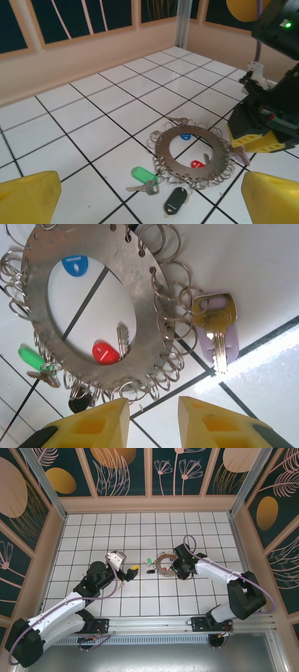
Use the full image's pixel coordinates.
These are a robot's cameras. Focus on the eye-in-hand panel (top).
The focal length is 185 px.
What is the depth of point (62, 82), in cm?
57.4
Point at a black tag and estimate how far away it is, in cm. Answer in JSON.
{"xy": [175, 201], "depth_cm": 28.1}
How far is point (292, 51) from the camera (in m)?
0.196
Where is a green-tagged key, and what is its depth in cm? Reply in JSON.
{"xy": [142, 175], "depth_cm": 31.6}
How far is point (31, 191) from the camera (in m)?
0.073
